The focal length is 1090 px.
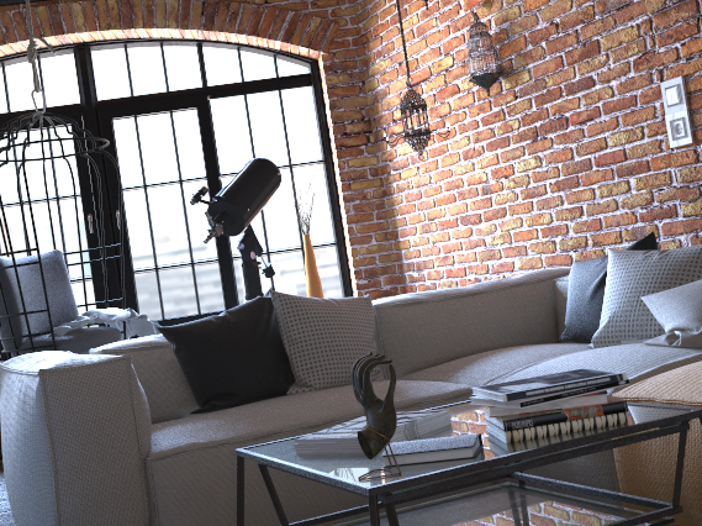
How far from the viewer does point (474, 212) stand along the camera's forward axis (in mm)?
5657

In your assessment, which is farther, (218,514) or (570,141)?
(570,141)

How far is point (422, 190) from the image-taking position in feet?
20.1

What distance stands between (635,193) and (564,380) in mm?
2410

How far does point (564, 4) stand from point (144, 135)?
4045 cm

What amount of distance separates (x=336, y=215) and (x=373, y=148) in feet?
1.60

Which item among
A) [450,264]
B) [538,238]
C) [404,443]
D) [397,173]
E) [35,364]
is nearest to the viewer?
[404,443]

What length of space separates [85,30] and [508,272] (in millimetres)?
2911

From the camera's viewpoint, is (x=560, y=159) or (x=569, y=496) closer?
(x=569, y=496)

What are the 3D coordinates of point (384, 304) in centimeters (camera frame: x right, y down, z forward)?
(13, 16, 425)

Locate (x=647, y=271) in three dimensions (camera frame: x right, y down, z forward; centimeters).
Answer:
(99, 3, 369)

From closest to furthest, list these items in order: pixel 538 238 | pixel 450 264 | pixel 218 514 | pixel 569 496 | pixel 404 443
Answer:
pixel 404 443 < pixel 569 496 < pixel 218 514 < pixel 538 238 < pixel 450 264

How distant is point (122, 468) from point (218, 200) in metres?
2.65

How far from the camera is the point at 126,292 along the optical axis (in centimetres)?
667

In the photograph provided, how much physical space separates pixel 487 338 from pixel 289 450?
6.37ft

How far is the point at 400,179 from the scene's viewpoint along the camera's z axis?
6.36 metres

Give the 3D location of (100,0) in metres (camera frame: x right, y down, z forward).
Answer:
(-1.49, -1.56, 6.42)

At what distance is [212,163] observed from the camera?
22.1 feet

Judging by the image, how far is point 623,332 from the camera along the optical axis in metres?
3.65

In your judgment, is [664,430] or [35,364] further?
[35,364]

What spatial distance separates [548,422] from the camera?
2.18m

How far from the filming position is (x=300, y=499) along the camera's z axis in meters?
3.24

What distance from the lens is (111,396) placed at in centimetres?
305
